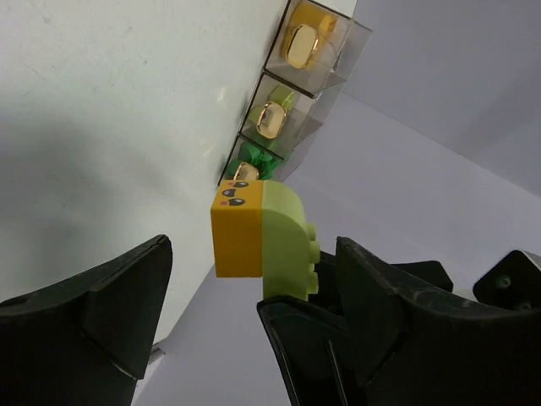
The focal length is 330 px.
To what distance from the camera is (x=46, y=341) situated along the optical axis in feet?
0.212

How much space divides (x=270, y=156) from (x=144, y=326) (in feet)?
0.989

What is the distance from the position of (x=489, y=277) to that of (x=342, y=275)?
13.4 cm

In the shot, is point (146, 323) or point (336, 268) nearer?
point (146, 323)

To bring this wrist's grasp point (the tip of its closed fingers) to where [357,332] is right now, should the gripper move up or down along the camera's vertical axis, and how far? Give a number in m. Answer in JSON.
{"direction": "down", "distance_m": 0.026}

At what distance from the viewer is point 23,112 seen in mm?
142

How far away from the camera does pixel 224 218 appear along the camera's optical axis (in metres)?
0.125

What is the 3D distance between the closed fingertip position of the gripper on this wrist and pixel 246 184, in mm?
27

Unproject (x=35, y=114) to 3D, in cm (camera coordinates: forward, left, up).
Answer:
(14.7, 10.2, 4.1)

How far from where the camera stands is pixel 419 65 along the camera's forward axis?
627 millimetres

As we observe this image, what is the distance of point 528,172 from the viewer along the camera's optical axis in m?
0.719

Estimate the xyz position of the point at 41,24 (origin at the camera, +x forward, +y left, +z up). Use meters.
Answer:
(0.129, 0.087, 0.071)

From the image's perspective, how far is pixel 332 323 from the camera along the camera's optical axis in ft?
0.468

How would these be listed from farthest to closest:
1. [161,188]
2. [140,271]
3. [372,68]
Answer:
[372,68] → [161,188] → [140,271]

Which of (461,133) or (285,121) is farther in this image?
(461,133)

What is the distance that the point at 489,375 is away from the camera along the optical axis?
52mm

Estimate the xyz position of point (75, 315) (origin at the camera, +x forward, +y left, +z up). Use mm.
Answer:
(75, 43, -25)

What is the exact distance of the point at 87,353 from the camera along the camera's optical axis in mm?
80

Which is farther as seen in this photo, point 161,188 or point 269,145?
point 269,145

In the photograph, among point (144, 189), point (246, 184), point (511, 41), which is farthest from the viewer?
point (511, 41)

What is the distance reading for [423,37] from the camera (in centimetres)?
56.9

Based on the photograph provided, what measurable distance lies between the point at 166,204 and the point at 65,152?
154 mm

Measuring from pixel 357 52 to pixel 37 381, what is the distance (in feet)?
1.778

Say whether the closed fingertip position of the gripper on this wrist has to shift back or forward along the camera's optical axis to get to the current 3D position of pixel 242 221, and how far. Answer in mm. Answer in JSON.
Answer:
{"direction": "back", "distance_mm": 24}

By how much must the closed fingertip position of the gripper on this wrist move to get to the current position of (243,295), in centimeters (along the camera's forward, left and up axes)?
(59.7, 4.2, -18.4)

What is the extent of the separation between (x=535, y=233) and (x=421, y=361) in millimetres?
903

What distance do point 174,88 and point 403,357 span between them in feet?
0.713
